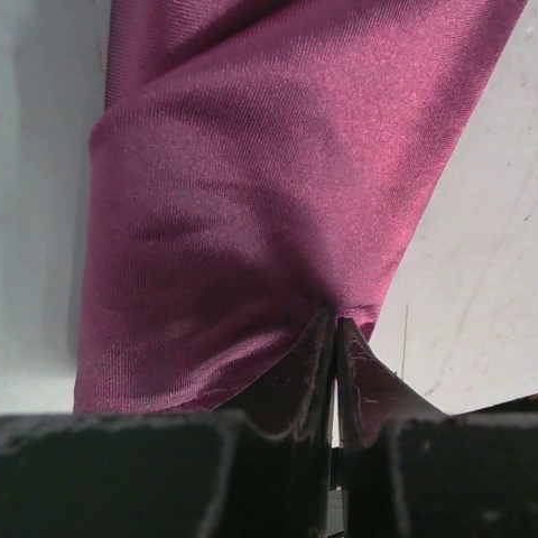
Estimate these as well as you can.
### How far does the arm still need to advance before the fingertips are even with the cloth at (290, 105) (cm)?
1.8 cm.

### Gripper pointing at the cloth at (290, 105) with under 4.9 cm of offset from its axis? Yes or no?
No.

